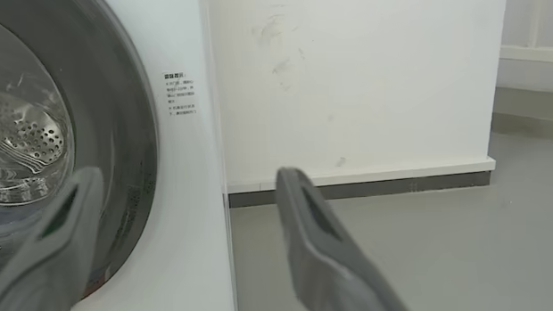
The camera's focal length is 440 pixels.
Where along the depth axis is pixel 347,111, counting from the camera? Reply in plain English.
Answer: In this image, the depth of pixel 347,111 is roughly 44.4in.
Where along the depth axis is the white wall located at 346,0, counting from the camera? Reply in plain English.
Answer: In this image, the depth of the white wall located at 346,0 is roughly 40.1in.
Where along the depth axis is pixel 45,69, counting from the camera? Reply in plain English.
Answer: In this image, the depth of pixel 45,69 is roughly 17.0in.
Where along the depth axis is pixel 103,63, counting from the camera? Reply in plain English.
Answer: In this image, the depth of pixel 103,63 is roughly 15.4in.
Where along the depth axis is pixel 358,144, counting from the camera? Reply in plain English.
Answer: In this image, the depth of pixel 358,144 is roughly 45.9in.
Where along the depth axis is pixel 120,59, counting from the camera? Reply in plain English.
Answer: In this image, the depth of pixel 120,59 is roughly 15.3in.
